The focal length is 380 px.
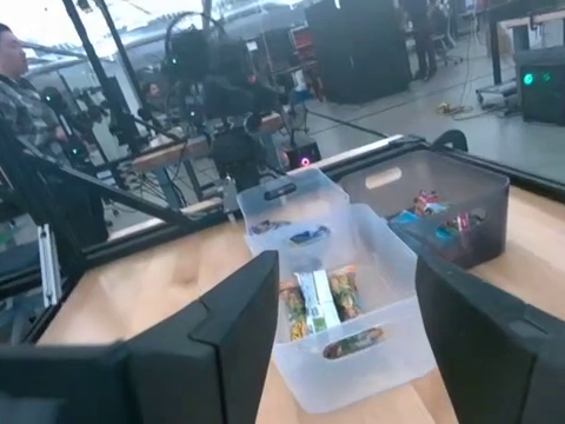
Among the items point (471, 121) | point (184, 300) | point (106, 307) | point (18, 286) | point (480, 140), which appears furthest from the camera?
point (471, 121)

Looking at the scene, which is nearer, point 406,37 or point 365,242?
point 365,242

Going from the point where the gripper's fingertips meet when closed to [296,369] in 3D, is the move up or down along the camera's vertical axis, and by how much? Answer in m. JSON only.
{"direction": "down", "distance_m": 0.096}

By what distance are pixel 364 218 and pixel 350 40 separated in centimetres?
428.6

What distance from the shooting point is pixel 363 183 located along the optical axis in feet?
1.811

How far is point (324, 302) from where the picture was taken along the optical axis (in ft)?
1.194

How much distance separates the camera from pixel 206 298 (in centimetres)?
7.7

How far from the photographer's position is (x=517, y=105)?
153.50 inches

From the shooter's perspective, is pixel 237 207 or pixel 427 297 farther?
pixel 237 207

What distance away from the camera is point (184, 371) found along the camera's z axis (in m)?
0.049

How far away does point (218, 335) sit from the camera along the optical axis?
2.48 inches

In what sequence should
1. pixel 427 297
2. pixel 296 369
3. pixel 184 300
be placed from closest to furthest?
pixel 427 297 → pixel 296 369 → pixel 184 300

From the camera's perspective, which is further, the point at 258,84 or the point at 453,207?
the point at 258,84

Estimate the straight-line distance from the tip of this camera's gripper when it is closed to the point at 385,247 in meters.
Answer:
0.301

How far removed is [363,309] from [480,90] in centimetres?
463.7

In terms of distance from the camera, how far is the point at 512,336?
2.36 inches

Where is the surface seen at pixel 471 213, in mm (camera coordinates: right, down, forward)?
(193, 2, 372)

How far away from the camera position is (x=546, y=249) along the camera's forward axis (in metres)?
0.385

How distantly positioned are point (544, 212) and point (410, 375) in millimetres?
302

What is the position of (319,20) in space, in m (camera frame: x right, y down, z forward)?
(0.410, -2.081, 4.098)

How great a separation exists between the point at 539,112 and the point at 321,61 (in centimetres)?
234.6

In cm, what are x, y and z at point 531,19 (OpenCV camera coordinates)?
(268.0, -207.4, 384.7)

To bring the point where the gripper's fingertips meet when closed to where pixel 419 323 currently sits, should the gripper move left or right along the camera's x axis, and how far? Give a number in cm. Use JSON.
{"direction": "right", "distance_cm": 8.2}

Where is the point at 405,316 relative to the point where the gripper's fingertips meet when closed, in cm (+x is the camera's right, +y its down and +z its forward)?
(6.9, 5.6, 15.8)

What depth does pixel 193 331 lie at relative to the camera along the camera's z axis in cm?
6.4

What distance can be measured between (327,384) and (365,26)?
4550mm

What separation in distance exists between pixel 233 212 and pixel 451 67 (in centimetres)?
462.0
